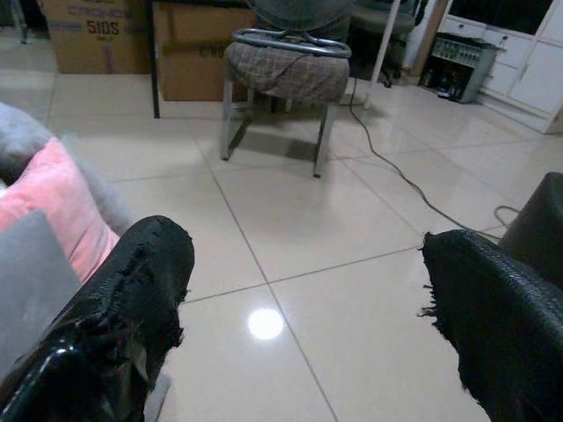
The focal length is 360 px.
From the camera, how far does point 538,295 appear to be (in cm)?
6.4

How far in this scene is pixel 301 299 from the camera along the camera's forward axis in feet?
2.885

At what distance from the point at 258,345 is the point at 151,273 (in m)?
0.752

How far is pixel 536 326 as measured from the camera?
6.2cm

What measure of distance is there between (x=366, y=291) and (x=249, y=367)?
0.363 meters

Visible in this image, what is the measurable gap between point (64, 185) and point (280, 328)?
51.9 cm

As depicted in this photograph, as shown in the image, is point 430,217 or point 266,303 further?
point 430,217

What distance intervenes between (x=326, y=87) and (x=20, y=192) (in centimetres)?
86.9

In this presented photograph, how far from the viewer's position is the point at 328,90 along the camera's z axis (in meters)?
1.122

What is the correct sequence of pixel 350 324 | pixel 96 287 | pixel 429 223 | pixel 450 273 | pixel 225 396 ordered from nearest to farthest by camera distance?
pixel 96 287, pixel 450 273, pixel 225 396, pixel 350 324, pixel 429 223

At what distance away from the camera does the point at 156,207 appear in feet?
3.524

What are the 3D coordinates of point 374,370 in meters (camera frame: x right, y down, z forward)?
(0.199, 0.344, 0.760)

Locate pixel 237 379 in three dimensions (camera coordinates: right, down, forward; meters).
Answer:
(-0.085, 0.335, 0.704)

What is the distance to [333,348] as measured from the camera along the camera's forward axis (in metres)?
0.787

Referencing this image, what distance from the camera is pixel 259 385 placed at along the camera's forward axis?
70.1 cm

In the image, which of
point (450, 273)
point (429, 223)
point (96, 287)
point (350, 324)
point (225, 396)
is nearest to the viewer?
point (96, 287)

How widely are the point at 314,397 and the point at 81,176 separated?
2.025 feet

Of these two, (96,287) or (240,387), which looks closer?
(96,287)

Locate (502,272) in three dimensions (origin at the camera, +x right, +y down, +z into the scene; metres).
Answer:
(0.044, 0.013, 0.072)

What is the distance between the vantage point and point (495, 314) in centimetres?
7.2

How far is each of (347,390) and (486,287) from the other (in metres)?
0.740

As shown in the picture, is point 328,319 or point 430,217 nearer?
point 328,319

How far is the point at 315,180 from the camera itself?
4.311 feet
